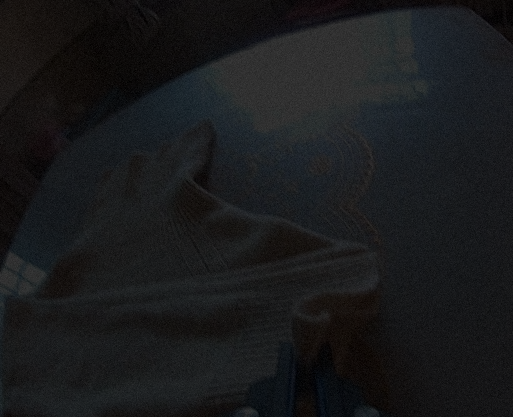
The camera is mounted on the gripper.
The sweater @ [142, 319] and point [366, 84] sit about 11.4 in from each other.
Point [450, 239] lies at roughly 6.5 in from the camera.
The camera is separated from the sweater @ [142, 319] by 8.0 in.
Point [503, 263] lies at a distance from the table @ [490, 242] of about 0.6 in.
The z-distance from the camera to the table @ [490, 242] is 5.9 in.
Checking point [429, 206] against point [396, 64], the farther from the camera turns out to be point [396, 64].
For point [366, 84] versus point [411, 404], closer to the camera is point [411, 404].
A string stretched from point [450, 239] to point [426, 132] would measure 3.9 in.
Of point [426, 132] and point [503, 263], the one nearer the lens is point [503, 263].
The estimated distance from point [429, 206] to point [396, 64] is 7.7 in.
